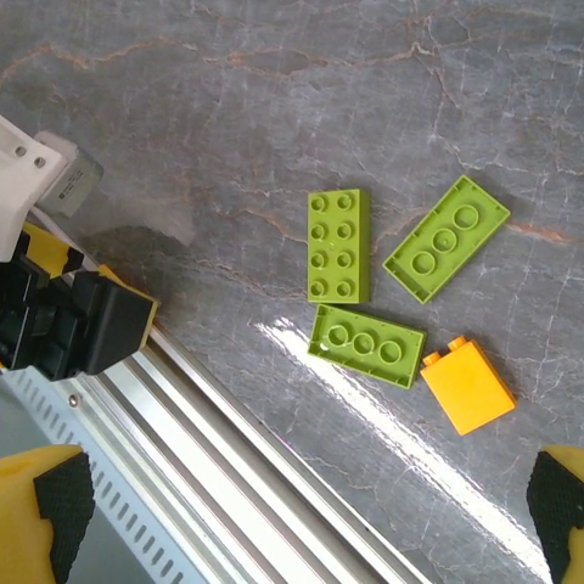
Please say distance from gripper finger tip until the green brick at <464, 219>. (Unit: cm)
18.9
Distance the end effector must still advance to draw level with the orange lego at <469, 389>? (Unit: cm)
12.5
teleop check: sideways distance from claw to the orange lego at <469, 389>? (Unit: cm) Use signs: + is right.
8.1
